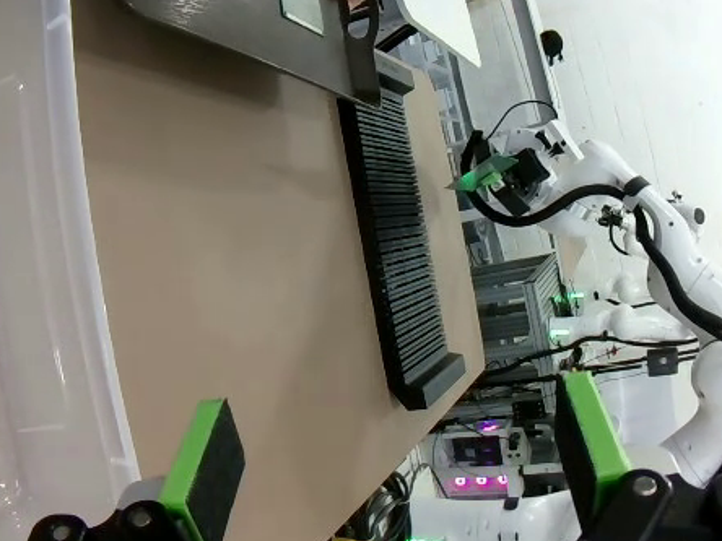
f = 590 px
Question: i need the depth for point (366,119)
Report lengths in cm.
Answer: Estimated at 76.9 centimetres.

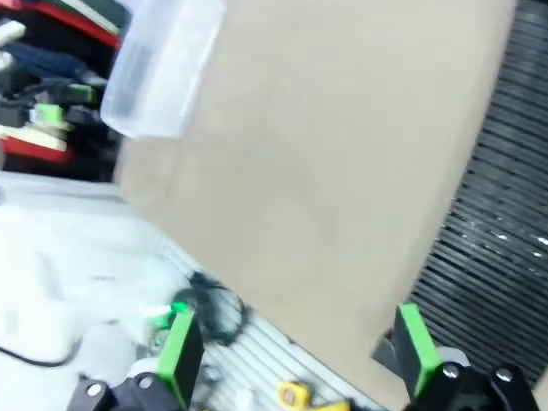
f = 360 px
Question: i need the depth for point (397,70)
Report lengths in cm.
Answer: Estimated at 41.9 centimetres.

